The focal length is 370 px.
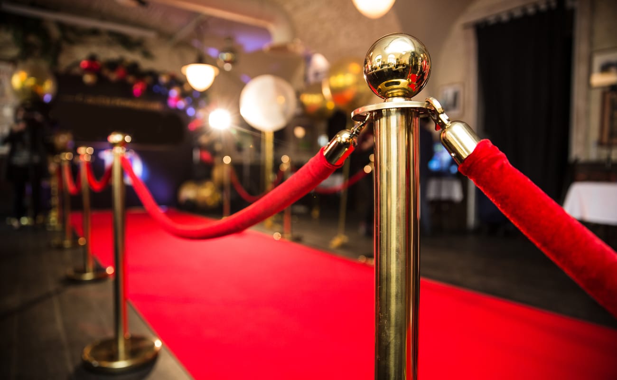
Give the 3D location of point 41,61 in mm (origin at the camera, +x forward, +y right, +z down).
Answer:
(7297, -5270, -2530)

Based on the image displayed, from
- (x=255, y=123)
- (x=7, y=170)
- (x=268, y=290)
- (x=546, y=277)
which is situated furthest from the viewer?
(x=7, y=170)

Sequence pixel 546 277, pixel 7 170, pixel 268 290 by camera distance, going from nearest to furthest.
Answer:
pixel 268 290
pixel 546 277
pixel 7 170

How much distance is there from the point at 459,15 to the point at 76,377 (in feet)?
23.3

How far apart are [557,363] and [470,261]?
7.15 feet

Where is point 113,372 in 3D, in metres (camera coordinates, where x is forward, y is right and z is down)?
(1.57, -0.83, 0.77)

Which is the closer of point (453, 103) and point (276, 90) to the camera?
point (276, 90)

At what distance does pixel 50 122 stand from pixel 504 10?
8.15 m

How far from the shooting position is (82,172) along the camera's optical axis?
2.88 meters

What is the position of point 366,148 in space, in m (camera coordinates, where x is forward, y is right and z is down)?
(4.90, 0.76, -0.55)

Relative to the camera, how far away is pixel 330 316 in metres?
2.04

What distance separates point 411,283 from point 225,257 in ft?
9.86

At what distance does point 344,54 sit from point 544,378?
552cm

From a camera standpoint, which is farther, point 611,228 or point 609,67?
point 609,67

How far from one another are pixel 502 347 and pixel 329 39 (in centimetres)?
585

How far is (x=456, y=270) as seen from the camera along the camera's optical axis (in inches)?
129

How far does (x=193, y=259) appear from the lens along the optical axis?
11.3 ft

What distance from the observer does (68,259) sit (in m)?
3.68

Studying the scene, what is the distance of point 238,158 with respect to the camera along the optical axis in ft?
31.2

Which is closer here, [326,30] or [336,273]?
[336,273]

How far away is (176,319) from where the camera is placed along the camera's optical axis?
2.05 m

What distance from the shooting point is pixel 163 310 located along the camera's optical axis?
2.20 m

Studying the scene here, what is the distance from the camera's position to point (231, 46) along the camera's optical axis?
6387mm
